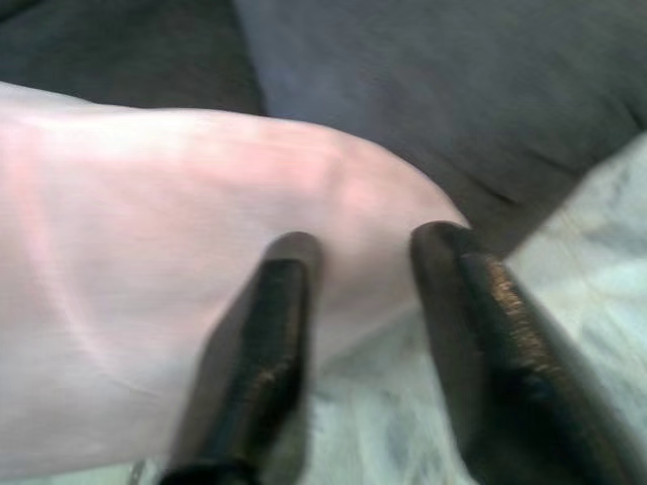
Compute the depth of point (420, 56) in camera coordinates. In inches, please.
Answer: Roughly 9.5 in.
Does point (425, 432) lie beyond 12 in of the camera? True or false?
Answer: true
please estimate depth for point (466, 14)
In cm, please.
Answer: Close to 23.4 cm.
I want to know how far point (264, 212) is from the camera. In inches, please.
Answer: Approximately 4.1 in.
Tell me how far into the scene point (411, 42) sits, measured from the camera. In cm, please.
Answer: About 24.4 cm.
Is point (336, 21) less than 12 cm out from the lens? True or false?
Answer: false
